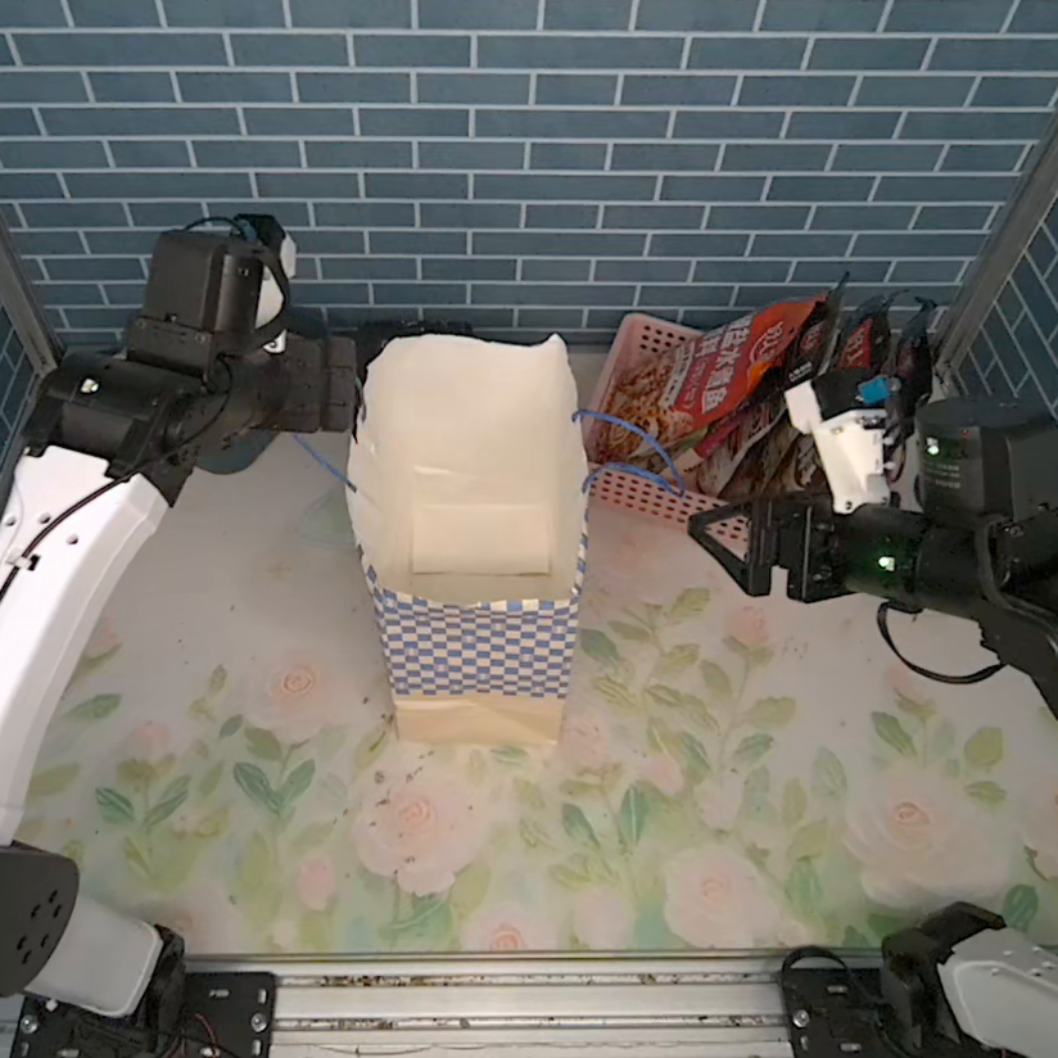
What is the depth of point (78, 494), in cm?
45.9
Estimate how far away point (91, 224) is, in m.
1.123
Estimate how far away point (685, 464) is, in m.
1.048
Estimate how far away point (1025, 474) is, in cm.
48.4
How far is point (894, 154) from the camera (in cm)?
105.7
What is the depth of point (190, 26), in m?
0.945
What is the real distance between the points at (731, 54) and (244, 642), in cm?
78.4
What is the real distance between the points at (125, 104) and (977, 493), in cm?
89.4
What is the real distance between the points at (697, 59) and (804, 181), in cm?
21.2
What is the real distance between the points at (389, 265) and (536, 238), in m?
0.185
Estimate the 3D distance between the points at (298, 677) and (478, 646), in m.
0.269
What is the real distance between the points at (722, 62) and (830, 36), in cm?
10.6
